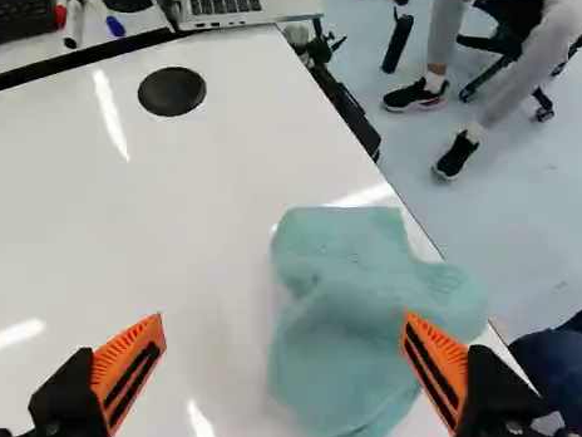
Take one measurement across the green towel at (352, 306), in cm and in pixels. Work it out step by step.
Physical size ≈ 18.1 cm
Opposite edges: (273, 393), (408, 246)
Size in the image = √((408 − 273)² + (393 − 246)²) = 200 px
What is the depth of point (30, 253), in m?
0.310
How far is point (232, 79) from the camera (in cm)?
41.2
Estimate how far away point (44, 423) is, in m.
0.102
